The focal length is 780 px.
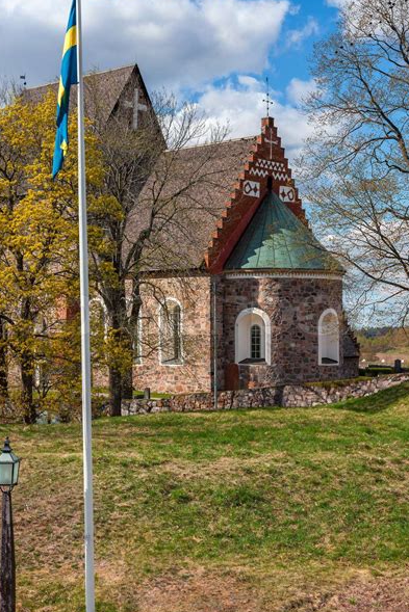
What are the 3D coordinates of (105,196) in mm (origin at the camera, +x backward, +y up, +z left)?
(-22104, 3112, 2816)

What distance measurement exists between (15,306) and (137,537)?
35.2ft

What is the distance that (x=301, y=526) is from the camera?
13413 millimetres

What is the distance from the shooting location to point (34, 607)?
1031 centimetres

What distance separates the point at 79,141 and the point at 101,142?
15.9 metres

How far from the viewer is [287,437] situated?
18.9 m

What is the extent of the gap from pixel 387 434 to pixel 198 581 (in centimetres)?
935

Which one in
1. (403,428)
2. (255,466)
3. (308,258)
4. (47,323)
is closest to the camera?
(255,466)

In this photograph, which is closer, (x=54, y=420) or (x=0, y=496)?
(x=0, y=496)

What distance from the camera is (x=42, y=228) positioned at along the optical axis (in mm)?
20920

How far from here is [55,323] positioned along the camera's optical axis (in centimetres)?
2234

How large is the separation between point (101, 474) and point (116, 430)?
523 centimetres

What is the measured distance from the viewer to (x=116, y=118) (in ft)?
91.0

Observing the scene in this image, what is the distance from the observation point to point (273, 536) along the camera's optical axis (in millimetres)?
13020

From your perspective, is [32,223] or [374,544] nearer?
[374,544]

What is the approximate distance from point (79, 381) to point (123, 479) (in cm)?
683

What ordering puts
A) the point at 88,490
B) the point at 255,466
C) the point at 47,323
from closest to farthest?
the point at 88,490 → the point at 255,466 → the point at 47,323

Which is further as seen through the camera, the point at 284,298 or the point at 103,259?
the point at 284,298

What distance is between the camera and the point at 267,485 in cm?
1494

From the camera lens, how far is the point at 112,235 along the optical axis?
1009 inches

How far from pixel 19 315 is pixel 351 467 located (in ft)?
35.5

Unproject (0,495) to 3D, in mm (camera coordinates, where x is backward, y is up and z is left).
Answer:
(-14302, -3500, 3769)

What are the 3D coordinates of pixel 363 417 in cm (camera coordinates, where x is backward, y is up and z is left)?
(-2189, -314, -449)
